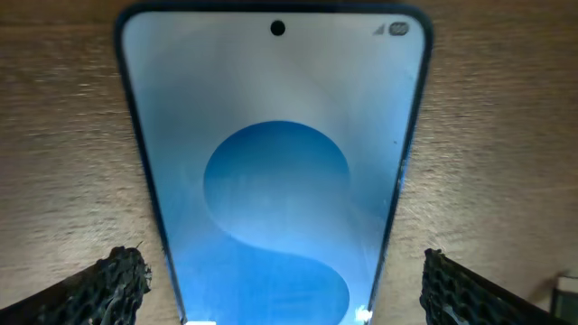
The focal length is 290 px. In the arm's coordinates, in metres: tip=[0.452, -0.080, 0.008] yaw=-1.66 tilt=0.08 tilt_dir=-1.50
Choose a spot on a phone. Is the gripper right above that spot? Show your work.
Phone: pixel (274, 88)
Where the gripper would land: (285, 248)
Error right in the image: about -0.004 m
Error up in the image: about 0.056 m
Image right, in the arm's axes = (cos(yaw), sin(yaw)) = (cos(-1.66), sin(-1.66)) = (-0.089, -0.996)
Image up, in the arm's axes = (-sin(yaw), cos(yaw)) = (0.996, -0.089)
Move = error right * image right + error up * image up = -0.004 * (-0.089, -0.996) + 0.056 * (0.996, -0.089) = (0.056, -0.001) m
Target = tip + move = (0.452, -0.080) + (0.056, -0.001) = (0.508, -0.081) m
Distance to move = sqrt(0.056^2 + (-0.001)^2) = 0.056 m
Lined up (within 0.02 m)? 0.056 >= 0.02, so no
